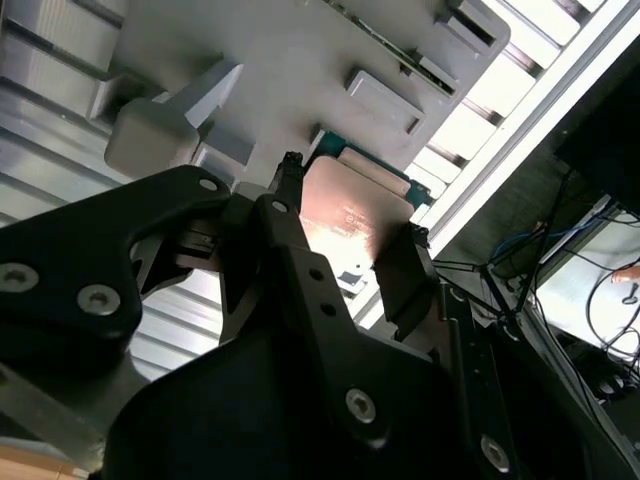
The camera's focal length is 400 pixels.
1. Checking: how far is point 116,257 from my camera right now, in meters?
0.072 meters
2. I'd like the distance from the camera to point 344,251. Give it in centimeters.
15.5 centimeters
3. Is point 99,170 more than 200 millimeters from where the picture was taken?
Yes
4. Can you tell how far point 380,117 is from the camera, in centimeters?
28.5 centimeters
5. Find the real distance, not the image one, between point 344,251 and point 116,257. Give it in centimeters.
9.5 centimeters
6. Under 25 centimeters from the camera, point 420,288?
Yes
